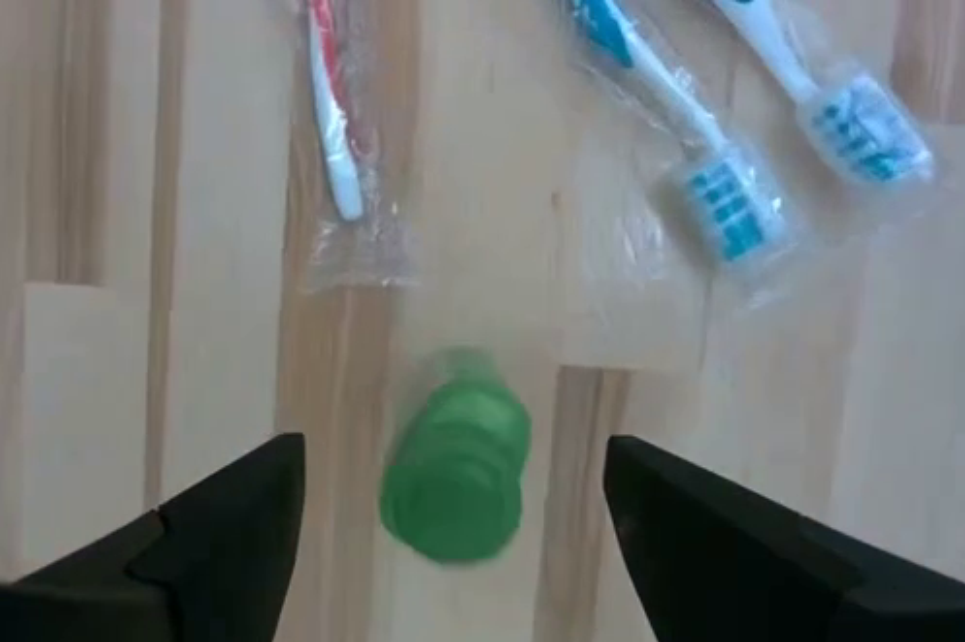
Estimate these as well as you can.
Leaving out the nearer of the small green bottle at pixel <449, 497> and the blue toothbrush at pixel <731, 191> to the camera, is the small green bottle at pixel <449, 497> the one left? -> No.
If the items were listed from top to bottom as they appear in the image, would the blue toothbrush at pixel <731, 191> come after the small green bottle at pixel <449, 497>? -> No.
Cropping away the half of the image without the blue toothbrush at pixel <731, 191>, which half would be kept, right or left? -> Right.
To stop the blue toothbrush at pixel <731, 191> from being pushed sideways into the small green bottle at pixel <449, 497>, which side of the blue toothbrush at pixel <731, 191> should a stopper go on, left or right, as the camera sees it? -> Left.
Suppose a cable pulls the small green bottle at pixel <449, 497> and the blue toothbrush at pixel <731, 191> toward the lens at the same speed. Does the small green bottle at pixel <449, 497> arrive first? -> Yes.
